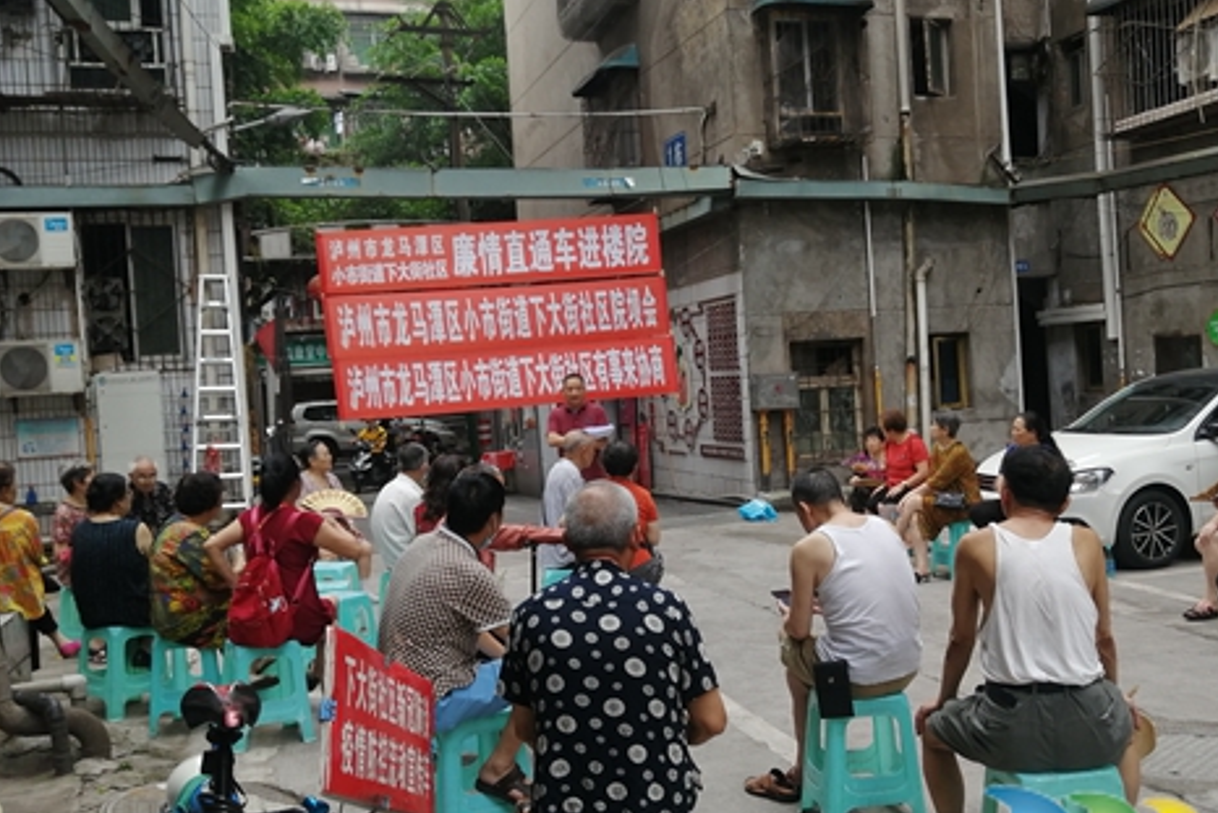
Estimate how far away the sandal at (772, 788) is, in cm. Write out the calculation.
Endpoints: (744, 782), (801, 796)
Actual size ≈ 22.0 cm
Size in the image = sqrt((801 - 744)^2 + (796 - 782)^2) = 59 px
Focal length ≈ 1260 px
Distance = focal length * actual size / size in the image = 1260 * 22.0 / 59 = 469.8 cm
